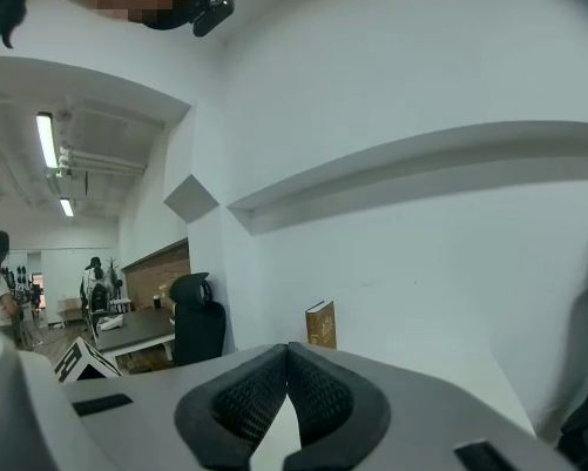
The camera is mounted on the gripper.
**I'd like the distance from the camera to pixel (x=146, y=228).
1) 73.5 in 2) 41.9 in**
1

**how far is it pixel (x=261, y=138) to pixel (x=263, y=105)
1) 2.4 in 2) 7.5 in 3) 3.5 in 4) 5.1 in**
2

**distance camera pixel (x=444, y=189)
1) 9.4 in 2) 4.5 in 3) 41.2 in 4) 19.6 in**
4

